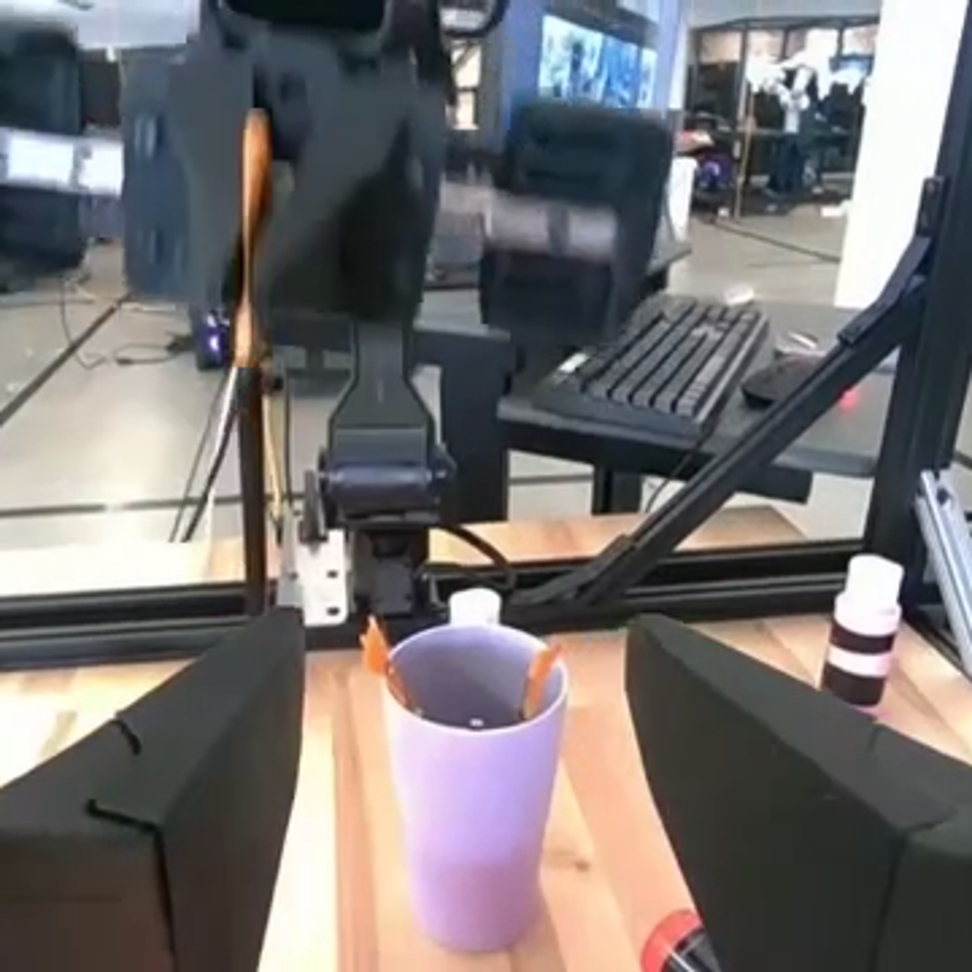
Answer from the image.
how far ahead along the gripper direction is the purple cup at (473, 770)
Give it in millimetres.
191 mm
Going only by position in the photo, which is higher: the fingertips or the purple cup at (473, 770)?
The fingertips
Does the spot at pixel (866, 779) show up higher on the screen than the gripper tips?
No
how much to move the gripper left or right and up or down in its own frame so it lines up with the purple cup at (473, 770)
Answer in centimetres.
Right 2.3 cm, down 16.5 cm
